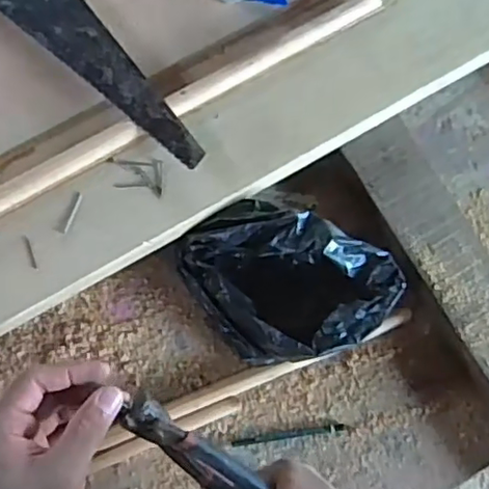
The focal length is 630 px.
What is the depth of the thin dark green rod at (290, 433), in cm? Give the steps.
Edges: (229, 444), (348, 425)
Physical size ≈ 12.1 cm
Size in pixels = √((348 - 229)² + (444 - 425)²) = 121 px
Distance from the camera = focal length · physical size / size in pixels = 630 · 12.1 / 121 = 63.0 cm
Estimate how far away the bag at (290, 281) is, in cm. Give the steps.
Edges: (183, 280), (406, 280)
Physical size ≈ 21.7 cm
Size in pixels = 406 - 183 = 223 px
Distance from the camera = focal length · physical size / size in pixels = 630 · 21.7 / 223 = 61.3 cm
